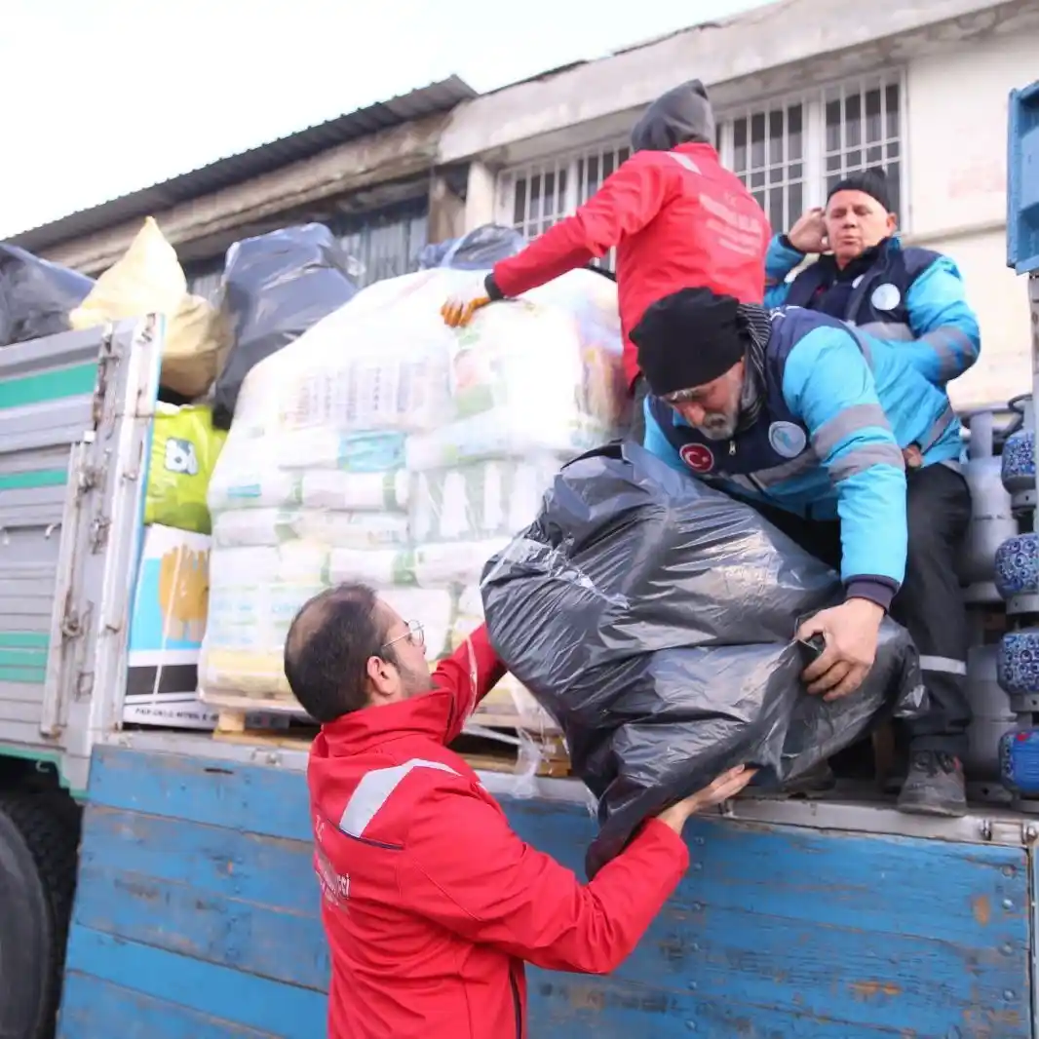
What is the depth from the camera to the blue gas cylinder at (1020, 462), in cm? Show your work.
Opposite edges: (1020, 397), (1019, 515)
True size parallel to the image plane ≈ 21.4 cm
Size in the image = √((1020 − 1019)² + (515 − 397)²) = 118 px
Focal length ≈ 970 px
Depth = focal length × true size / size in the image = 970 × 21.4 / 118 = 175.9 cm
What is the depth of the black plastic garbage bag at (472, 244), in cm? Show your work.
Opposite edges: (419, 269), (522, 233)
True size parallel to the image plane ≈ 34.3 cm
Size in the image = √((522 − 419)² + (269 − 233)²) = 109 px
Depth = focal length × true size / size in the image = 970 × 34.3 / 109 = 305.2 cm
